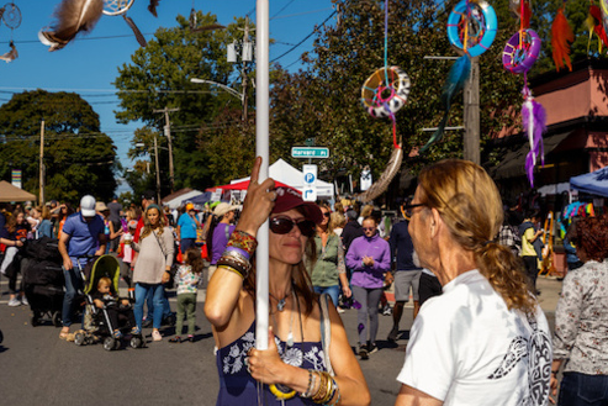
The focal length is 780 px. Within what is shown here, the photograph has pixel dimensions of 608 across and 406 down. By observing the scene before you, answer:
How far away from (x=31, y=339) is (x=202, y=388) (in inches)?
163

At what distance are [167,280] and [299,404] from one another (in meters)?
8.54

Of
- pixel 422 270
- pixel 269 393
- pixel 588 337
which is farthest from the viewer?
pixel 422 270

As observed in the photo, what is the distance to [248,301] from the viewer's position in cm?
272

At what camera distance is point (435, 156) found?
75.1 ft

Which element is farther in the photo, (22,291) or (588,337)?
(22,291)

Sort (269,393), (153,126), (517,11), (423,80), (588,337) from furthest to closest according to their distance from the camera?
(153,126) > (423,80) > (517,11) > (588,337) > (269,393)

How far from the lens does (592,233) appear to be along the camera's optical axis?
439 cm

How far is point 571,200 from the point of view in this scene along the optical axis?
66.6 feet

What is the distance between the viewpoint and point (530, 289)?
2201 millimetres

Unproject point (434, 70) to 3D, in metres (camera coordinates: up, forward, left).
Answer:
(3.68, 21.83, -3.64)

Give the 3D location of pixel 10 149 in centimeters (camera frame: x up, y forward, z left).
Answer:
(504, 7338, 2791)

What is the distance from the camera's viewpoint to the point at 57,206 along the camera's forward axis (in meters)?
16.2

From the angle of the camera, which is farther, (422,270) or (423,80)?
(423,80)

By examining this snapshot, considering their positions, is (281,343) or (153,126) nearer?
(281,343)

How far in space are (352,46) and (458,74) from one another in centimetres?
1055

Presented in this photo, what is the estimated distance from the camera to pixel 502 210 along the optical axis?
224 cm

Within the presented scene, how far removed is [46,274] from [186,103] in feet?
185

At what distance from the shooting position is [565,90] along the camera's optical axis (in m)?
21.8

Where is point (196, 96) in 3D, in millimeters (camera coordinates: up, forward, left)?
(9225, 67526, 9341)

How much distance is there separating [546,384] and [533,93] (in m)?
22.4

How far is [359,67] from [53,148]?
187 ft

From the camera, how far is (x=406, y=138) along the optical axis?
22102 millimetres
